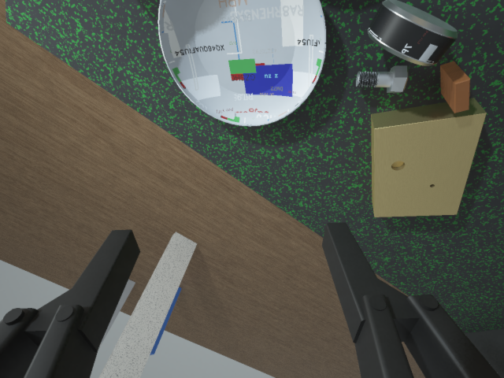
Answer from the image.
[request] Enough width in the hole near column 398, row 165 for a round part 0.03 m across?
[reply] no
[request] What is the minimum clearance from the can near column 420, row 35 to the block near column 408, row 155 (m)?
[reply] 0.08
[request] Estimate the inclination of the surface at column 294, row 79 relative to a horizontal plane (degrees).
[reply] 24
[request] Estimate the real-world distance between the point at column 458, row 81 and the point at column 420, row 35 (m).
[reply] 0.09
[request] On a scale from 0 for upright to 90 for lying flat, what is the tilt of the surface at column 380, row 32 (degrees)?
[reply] 34
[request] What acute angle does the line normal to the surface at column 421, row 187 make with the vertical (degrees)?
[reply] 0
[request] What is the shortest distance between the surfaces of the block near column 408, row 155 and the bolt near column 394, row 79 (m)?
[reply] 0.03
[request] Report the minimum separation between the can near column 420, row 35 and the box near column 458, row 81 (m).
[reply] 0.03
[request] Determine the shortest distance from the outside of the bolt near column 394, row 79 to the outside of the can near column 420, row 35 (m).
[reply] 0.02
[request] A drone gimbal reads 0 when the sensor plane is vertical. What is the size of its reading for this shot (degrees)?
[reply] 44
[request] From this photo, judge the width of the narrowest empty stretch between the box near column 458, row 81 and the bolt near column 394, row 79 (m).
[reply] 0.04
